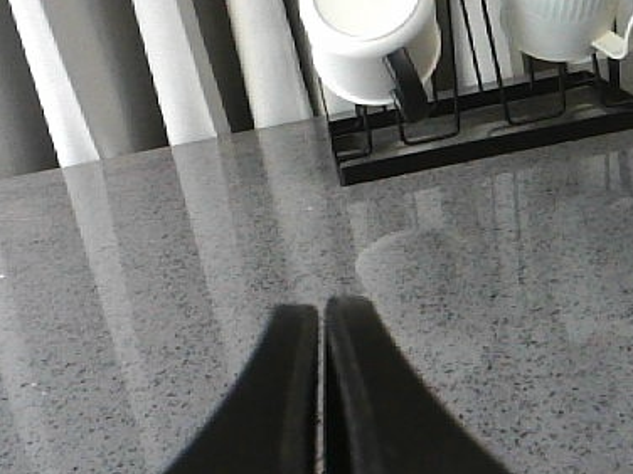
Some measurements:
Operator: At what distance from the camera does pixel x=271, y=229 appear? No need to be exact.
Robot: 535 mm
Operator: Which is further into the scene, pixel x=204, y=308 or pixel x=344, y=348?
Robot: pixel x=204, y=308
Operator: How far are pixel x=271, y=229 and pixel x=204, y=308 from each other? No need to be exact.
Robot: 98 mm
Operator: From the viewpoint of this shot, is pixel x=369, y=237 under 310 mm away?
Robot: no
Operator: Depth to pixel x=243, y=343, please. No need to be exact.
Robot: 409 mm
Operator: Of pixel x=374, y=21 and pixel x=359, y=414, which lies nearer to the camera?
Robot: pixel x=359, y=414
